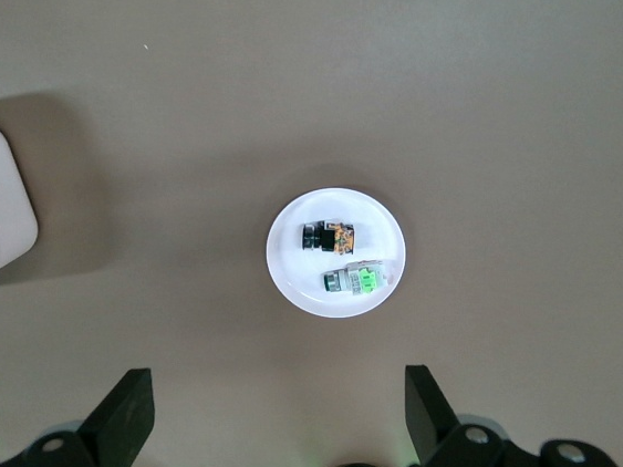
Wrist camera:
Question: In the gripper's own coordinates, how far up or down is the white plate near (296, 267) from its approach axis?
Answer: 5.6 centimetres down

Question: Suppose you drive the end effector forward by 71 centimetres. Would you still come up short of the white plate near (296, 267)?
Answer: no

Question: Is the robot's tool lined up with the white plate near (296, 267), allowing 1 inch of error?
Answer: no

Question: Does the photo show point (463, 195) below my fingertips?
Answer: no

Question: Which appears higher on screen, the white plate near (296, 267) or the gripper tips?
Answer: the white plate near (296, 267)

